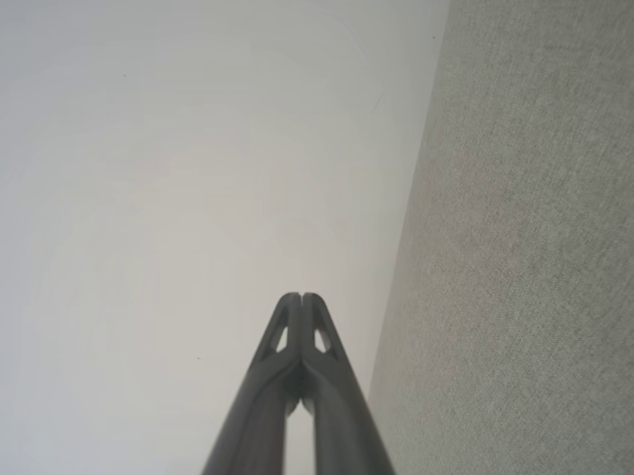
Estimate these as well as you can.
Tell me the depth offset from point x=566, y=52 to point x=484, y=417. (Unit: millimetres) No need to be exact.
66 millimeters
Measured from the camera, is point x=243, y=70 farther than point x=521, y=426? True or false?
true
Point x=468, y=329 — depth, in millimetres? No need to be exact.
269 millimeters
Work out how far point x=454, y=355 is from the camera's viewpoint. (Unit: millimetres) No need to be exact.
286 millimeters
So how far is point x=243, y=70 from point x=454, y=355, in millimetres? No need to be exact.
381 millimeters
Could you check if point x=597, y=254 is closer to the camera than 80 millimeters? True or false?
false
